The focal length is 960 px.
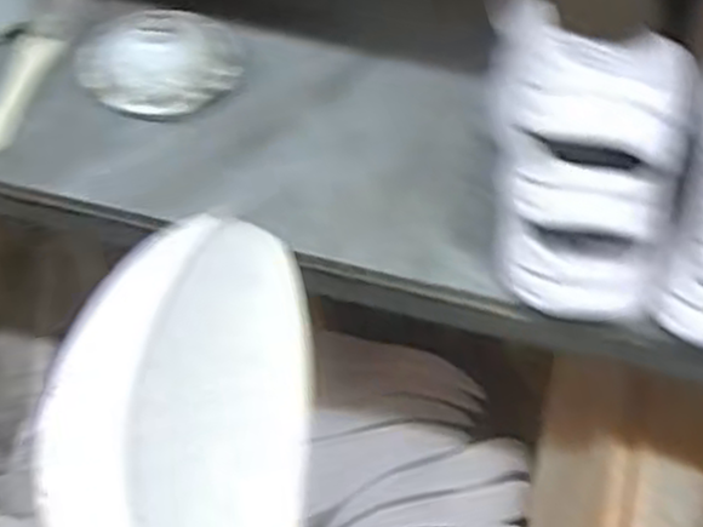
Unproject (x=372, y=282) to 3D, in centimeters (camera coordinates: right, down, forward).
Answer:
(1.4, 1.2, 61.9)

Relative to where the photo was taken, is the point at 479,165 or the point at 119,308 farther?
the point at 479,165

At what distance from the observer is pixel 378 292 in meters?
0.62

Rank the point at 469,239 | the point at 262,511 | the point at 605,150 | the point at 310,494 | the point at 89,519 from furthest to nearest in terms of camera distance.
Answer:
the point at 310,494 → the point at 469,239 → the point at 605,150 → the point at 262,511 → the point at 89,519

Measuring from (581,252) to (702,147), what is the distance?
98 mm

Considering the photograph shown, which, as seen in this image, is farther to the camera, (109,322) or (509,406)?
(509,406)

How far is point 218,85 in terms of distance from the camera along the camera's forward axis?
0.69 m

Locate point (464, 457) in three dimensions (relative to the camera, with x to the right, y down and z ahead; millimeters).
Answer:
(154, 260, 1289)

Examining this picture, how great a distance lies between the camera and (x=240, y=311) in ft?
1.41

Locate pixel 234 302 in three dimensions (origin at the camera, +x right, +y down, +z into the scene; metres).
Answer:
(-0.050, 0.017, 0.426)

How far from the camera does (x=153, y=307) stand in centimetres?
39.2

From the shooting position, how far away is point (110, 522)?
0.38 meters

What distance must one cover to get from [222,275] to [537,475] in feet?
3.08

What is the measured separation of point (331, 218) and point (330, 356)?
71.4 cm

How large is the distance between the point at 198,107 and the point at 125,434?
0.35 meters

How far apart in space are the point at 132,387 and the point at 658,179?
11.64 inches

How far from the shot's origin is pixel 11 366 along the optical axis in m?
1.50

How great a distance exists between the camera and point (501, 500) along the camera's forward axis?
126.8 centimetres

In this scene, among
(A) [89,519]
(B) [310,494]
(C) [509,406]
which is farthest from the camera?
(C) [509,406]

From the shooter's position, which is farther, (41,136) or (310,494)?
(310,494)

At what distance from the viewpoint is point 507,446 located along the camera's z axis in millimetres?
1288

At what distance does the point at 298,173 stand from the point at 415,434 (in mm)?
707

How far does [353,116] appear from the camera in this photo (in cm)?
69.4
